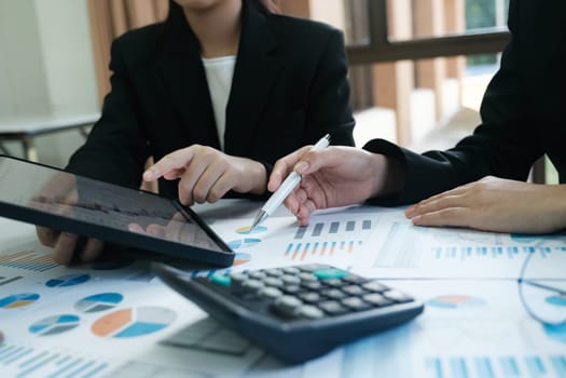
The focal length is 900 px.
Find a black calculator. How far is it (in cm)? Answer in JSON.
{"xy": [295, 306], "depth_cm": 60.4}
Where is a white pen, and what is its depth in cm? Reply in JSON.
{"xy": [285, 188], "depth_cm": 88.5}
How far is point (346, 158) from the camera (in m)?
0.917
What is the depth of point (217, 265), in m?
0.760
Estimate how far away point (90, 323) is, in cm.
67.4
